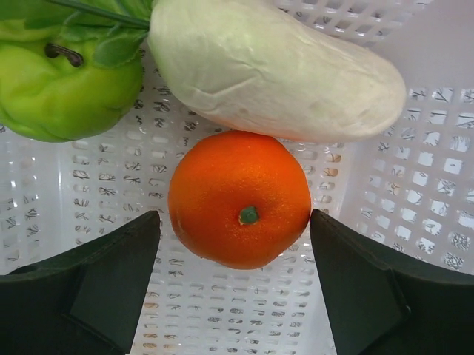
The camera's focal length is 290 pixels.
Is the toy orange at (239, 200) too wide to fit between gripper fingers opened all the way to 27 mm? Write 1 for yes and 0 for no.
1
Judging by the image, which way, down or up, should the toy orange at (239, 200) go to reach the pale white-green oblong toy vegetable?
up
